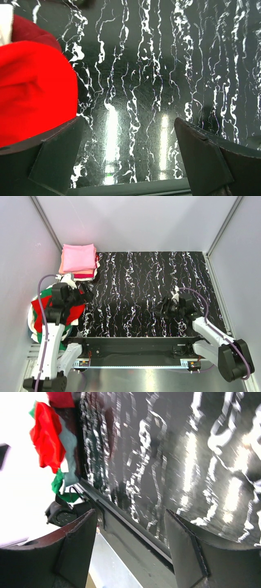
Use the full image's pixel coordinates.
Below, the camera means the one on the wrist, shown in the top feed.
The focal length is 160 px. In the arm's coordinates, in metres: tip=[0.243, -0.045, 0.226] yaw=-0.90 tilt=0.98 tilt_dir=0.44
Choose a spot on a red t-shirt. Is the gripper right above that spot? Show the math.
Red t-shirt: at (35, 92)
Where the gripper would land: (97, 114)
Gap right in the image ~ -0.103 m
Gap up in the image ~ 0.033 m
Image right, in the arm's axes = (cos(yaw), sin(yaw)) = (cos(-0.90), sin(-0.90)) = (0.622, -0.783)
Image up, in the arm's axes = (-sin(yaw), cos(yaw)) = (0.783, 0.622)
Move = gap right * image right + gap up * image up = -0.103 * (0.622, -0.783) + 0.033 * (0.783, 0.622) = (-0.038, 0.101) m
New position = tip + move = (0.243, -0.045) + (-0.038, 0.101) = (0.205, 0.056) m
Length of the move = sqrt((-0.038)**2 + 0.101**2) = 0.108 m
Lined up (within 0.02 m)? 0.108 >= 0.02, so no
